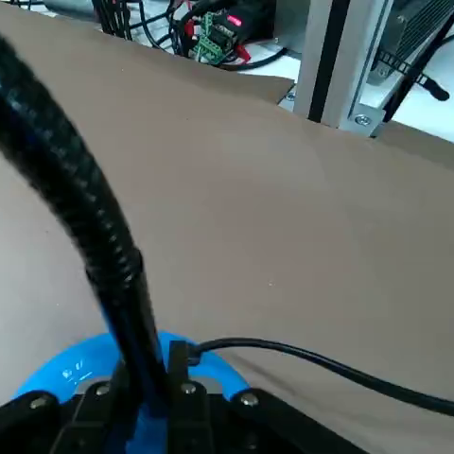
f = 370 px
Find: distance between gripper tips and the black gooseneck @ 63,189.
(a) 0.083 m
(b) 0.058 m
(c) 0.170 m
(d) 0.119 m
d
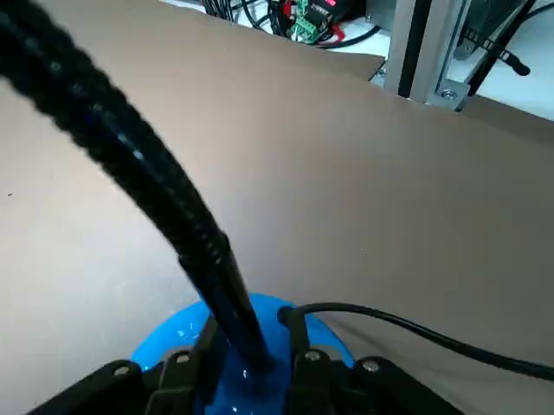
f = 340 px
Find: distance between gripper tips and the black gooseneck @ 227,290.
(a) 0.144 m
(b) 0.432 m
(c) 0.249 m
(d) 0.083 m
d
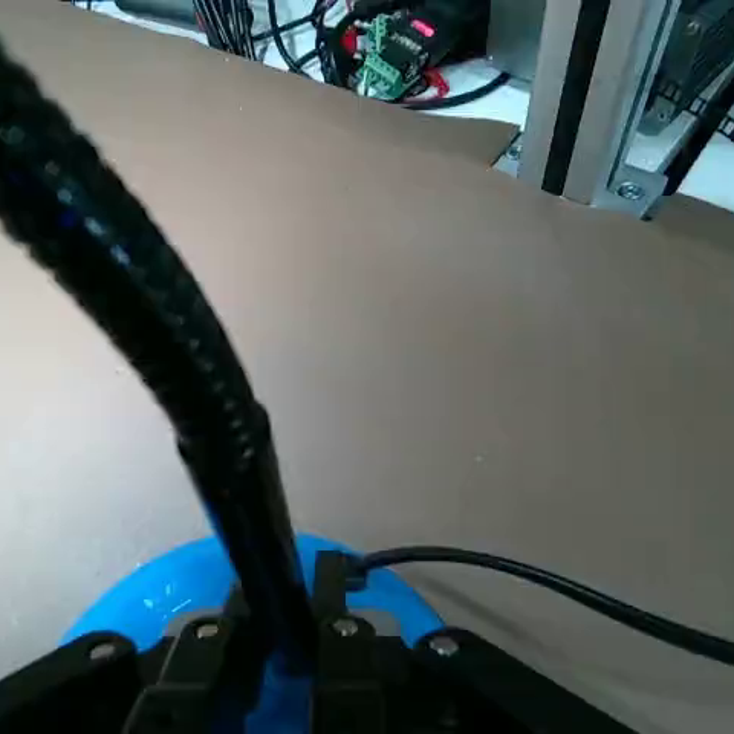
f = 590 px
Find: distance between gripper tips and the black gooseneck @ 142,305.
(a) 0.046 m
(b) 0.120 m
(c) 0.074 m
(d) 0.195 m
b
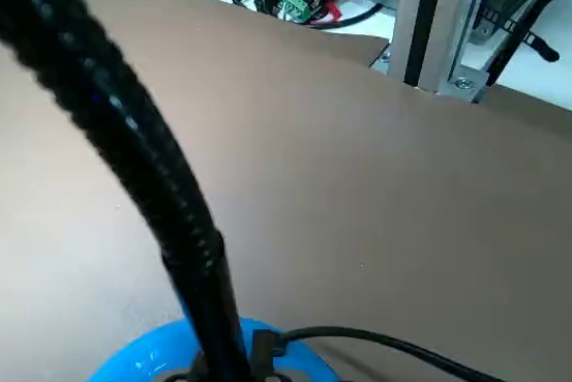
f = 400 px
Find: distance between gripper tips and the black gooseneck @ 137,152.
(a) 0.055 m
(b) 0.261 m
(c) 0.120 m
c
